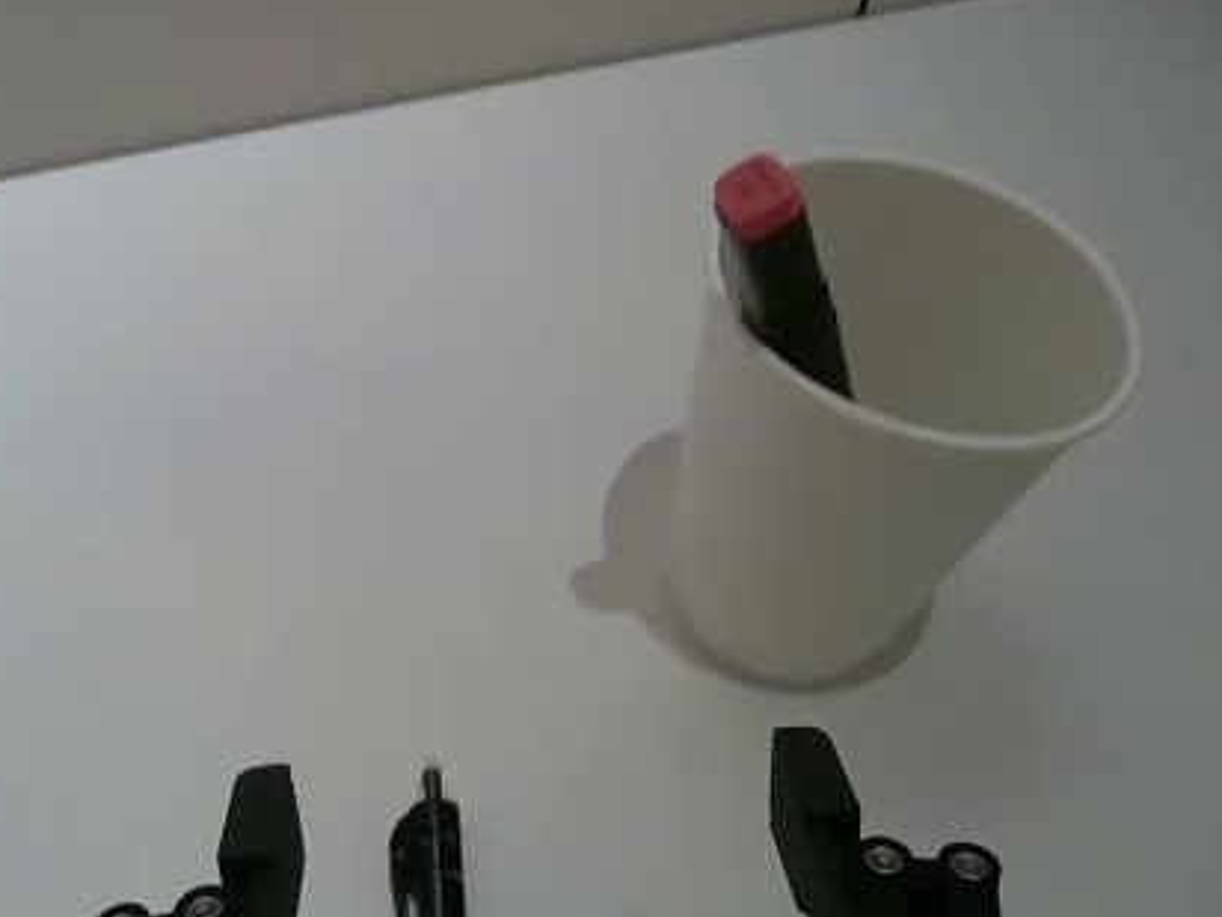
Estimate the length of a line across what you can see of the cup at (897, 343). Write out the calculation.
True size ≈ 12.2 cm
Endpoints: (669, 576), (1031, 208)
Size in pixels = √((1031 - 669)² + (576 - 208)²) = 516 px
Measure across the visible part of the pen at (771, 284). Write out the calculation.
True size ≈ 1.6 cm
Endpoints: (734, 295), (820, 271)
Size in pixels = √((820 - 734)² + (295 - 271)²) = 89 px
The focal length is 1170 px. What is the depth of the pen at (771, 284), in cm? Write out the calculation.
Depth = focal length × true size / size in pixels = 1170 × 1.6 / 89 = 21.0 cm
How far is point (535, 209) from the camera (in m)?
0.41
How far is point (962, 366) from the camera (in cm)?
26.5
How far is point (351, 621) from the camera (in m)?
0.30
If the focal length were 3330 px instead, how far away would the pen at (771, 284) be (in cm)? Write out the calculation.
Depth = focal length × true size / size in pixels = 3330 × 1.6 / 89 = 59.9 cm
